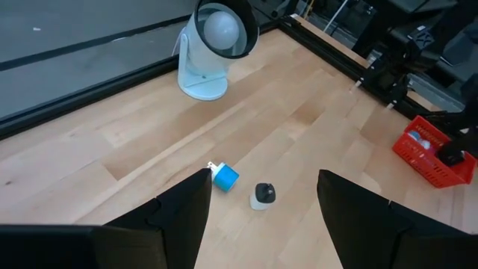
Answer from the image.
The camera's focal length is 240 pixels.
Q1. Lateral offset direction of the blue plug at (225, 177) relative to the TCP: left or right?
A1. Aligning the TCP with the blue plug at (225, 177) requires a shift to the left.

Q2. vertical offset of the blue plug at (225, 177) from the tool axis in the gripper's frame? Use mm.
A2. The TCP, moving up or down in gripper coordinates to center on the blue plug at (225, 177), needs to go 125 mm down.

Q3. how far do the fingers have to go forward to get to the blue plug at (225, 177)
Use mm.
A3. To be level with the blue plug at (225, 177), the gripper must still advance 222 mm.

